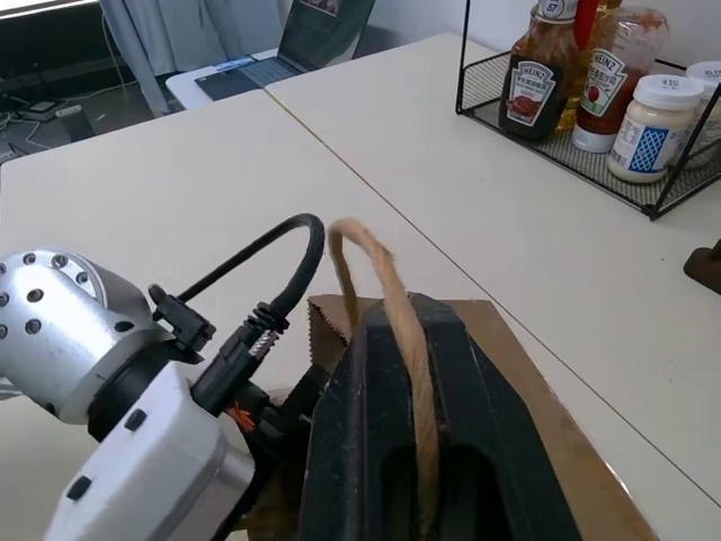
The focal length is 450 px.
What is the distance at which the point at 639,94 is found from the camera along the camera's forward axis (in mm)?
437

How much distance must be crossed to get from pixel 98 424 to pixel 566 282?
36.1 centimetres

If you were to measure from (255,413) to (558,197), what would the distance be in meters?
0.415

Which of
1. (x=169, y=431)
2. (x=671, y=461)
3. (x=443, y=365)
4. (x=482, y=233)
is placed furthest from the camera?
(x=482, y=233)

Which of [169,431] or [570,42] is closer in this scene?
[169,431]

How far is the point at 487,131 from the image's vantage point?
0.576m

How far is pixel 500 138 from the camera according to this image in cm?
56.2

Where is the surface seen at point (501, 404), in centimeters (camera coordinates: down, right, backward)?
(1.9, 2.1, -6.3)

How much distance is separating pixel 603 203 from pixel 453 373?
472mm

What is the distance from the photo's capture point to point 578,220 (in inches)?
17.44

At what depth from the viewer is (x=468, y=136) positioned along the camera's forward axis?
1.865ft

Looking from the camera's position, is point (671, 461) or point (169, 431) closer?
point (169, 431)

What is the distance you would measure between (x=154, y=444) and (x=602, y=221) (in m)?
0.455

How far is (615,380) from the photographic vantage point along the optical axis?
32.0 centimetres

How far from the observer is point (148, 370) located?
166 millimetres

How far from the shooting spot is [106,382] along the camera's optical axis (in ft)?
0.534

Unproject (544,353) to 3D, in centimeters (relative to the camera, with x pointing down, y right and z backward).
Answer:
(6.3, 14.4, -33.9)

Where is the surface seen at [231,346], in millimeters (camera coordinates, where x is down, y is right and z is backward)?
(24, -39, -138)

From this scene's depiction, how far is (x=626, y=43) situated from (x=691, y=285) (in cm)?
25.6

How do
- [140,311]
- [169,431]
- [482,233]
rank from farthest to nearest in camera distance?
[482,233] → [140,311] → [169,431]

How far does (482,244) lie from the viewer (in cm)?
42.6

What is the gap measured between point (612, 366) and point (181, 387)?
1.042ft

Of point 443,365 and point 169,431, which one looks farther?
point 169,431
